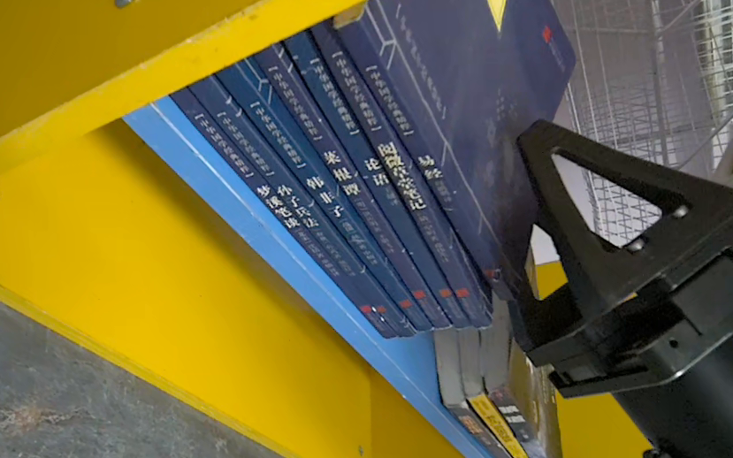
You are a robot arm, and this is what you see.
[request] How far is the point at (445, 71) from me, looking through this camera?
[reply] Looks like 21.2 cm.
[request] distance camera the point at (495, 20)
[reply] About 25.7 cm from the camera.
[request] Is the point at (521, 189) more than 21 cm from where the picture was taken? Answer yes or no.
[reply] Yes.
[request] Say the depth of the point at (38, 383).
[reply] About 26.6 cm from the camera.
